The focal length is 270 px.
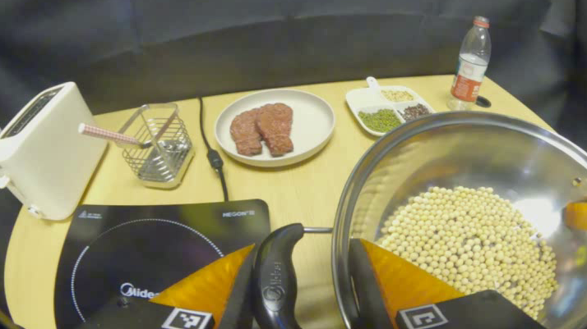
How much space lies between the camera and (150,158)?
1.193 feet

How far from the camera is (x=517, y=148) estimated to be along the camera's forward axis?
194 millimetres

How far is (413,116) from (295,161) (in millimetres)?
258

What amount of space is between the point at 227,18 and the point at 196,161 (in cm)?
34.3

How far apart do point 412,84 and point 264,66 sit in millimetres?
375

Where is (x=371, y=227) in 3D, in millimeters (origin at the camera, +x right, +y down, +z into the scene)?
(61, 59, 198)

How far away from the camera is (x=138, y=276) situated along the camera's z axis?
0.23 m

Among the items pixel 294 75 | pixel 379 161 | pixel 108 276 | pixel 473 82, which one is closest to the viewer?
pixel 379 161

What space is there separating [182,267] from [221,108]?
16.57 inches

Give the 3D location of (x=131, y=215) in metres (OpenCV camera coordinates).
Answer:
(-0.207, 0.082, 0.288)

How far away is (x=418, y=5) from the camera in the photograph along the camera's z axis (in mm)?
464

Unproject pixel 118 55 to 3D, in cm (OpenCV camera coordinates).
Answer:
(-41.8, -27.4, 46.6)

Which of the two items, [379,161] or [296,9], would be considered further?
[296,9]

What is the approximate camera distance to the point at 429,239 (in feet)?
0.65

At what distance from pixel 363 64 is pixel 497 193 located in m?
0.49

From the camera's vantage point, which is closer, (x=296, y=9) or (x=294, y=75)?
(x=296, y=9)

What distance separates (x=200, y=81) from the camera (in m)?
0.57

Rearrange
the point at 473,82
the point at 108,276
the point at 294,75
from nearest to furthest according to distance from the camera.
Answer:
the point at 108,276 → the point at 473,82 → the point at 294,75

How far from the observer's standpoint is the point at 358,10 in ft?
1.56

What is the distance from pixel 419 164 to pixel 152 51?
586 mm

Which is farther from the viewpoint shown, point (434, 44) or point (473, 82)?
point (434, 44)

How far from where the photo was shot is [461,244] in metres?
0.19

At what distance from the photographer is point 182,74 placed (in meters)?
0.54
